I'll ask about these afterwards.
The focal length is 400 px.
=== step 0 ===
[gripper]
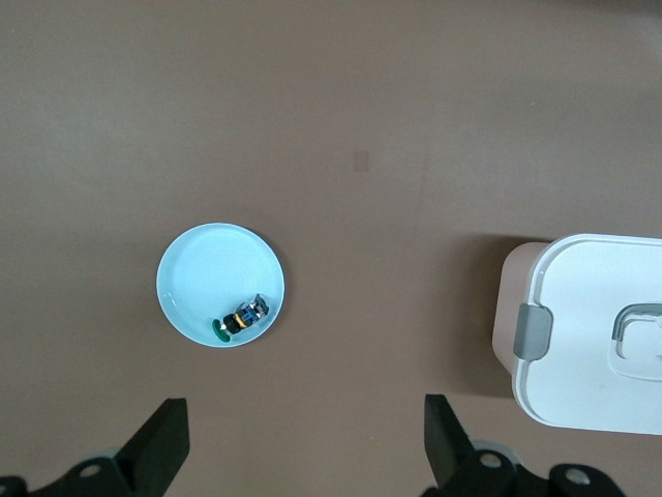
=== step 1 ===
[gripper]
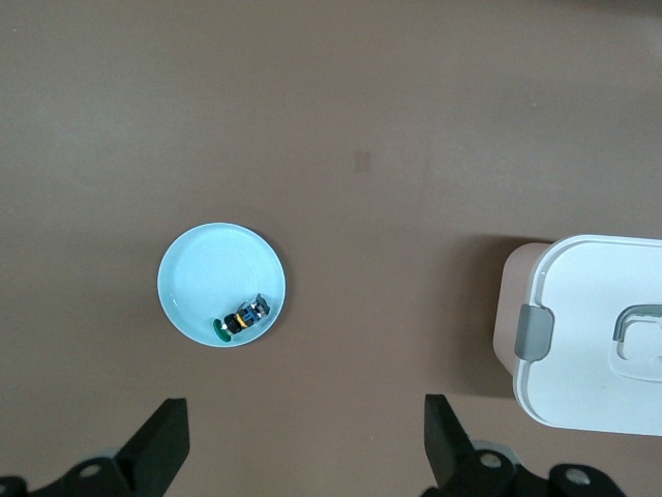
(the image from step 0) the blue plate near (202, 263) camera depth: 59.1 centimetres
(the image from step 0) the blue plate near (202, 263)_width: 18.7 centimetres
